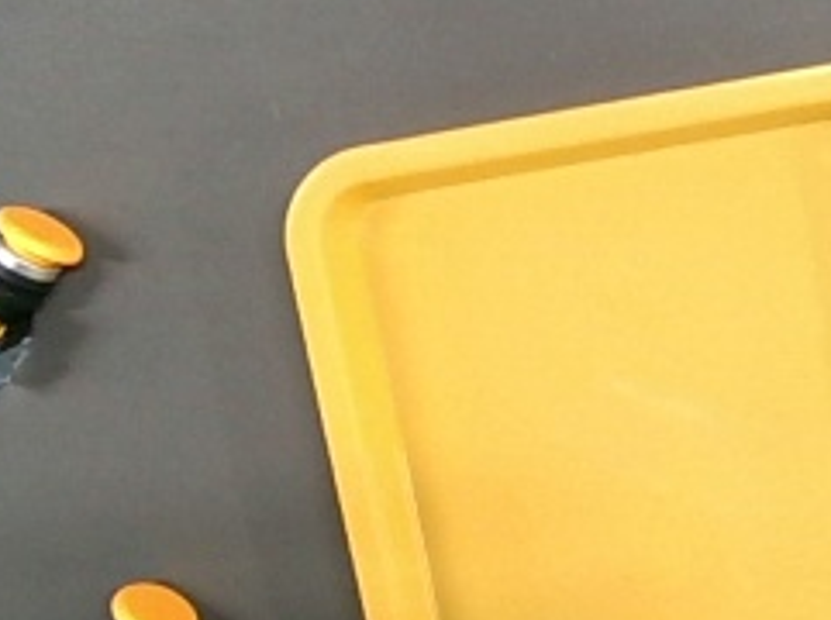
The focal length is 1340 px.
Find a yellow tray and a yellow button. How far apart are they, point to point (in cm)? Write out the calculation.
Yellow tray: pixel (643, 353), depth ≈ 57.1 cm
Yellow button: pixel (153, 611), depth ≈ 58.6 cm
Difference in the image plane ≈ 24.3 cm
Depth difference = 58.6 − 57.1 = 1.5 cm
Total distance = √(difference in the image plane² + depth difference²) = √(24.3² + 1.5²) = 24.3 cm
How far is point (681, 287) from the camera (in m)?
0.57
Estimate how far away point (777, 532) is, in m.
0.58
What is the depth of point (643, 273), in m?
0.57
